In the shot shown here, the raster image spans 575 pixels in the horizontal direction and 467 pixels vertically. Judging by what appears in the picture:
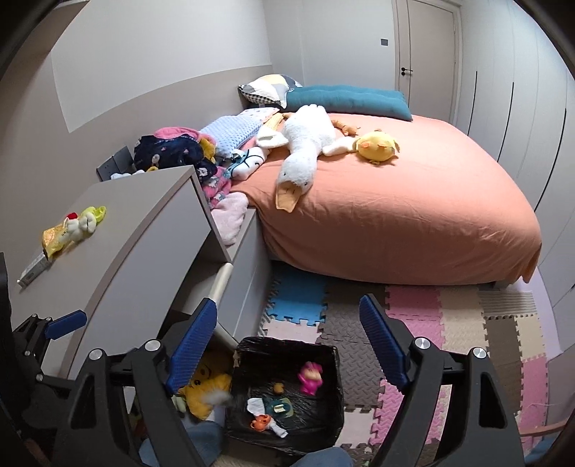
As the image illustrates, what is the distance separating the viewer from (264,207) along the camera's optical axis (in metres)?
0.81

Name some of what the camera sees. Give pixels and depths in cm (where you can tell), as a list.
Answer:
- bin among small scraps (267, 418): 58.2 cm
- yellow snack wrapper (58, 238)
- black-lined trash bin (287, 346): 66.2 cm
- bed (395, 200): 73.9 cm

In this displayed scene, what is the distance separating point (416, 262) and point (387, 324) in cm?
89.8

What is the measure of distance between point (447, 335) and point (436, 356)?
1.03 meters

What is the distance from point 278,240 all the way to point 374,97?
1535mm

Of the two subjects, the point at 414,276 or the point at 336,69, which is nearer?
the point at 414,276

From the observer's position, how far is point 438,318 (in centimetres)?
81.5

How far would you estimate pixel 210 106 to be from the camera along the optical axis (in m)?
1.16

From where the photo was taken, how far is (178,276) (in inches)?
16.35

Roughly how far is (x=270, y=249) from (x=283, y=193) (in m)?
0.30

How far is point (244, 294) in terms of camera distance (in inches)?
30.21

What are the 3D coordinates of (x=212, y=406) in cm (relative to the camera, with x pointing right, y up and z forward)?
(-29.8, -64.3, 64.7)

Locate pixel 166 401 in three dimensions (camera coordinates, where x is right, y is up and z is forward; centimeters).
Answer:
(-3.8, -4.9, 4.7)

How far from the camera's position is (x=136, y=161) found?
64.6 cm

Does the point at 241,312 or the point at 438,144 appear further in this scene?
the point at 438,144

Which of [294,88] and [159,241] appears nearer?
[159,241]

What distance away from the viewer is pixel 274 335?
2.946 ft

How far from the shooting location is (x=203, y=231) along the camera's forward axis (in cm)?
49.9
